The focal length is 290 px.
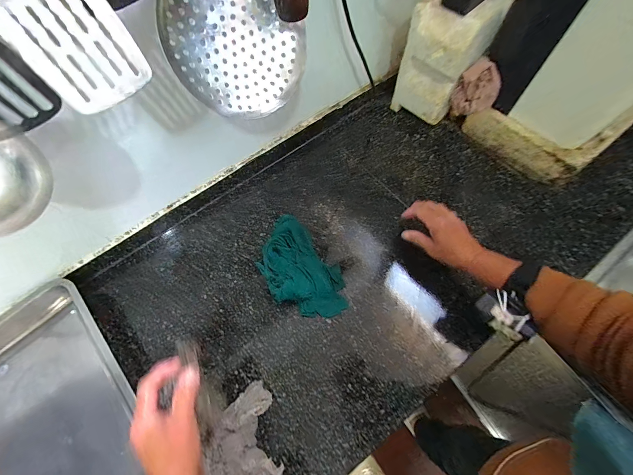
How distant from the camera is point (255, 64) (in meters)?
0.328

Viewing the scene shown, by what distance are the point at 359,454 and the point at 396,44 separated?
740mm

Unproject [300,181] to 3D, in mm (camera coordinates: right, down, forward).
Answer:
(-32, -114, 591)

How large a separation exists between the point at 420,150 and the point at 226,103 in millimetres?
429

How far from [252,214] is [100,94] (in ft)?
1.143

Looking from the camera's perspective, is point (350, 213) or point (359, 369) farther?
point (350, 213)

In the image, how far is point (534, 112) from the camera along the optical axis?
805mm

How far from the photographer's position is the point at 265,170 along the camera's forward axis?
0.609 m

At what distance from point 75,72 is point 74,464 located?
0.518 meters

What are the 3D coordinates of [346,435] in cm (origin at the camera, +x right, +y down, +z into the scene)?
(4.3, 28.2, 41.0)

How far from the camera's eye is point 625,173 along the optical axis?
1.794ft

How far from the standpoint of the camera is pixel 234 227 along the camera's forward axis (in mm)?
560

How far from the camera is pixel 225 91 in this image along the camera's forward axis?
1.049 feet

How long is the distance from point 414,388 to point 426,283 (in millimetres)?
169

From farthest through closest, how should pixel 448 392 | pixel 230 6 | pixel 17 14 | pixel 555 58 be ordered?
pixel 448 392, pixel 555 58, pixel 230 6, pixel 17 14

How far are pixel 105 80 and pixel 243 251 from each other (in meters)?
0.344

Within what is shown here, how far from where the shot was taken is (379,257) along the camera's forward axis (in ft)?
1.694

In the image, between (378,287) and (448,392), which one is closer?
(378,287)

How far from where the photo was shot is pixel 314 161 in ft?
2.004

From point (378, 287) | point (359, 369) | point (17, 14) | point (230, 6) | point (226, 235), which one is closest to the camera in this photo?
point (17, 14)

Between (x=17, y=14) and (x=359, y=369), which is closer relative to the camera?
(x=17, y=14)

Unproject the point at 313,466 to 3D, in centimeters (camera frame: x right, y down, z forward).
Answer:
(-0.4, 31.6, 39.7)

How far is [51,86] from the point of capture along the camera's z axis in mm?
215
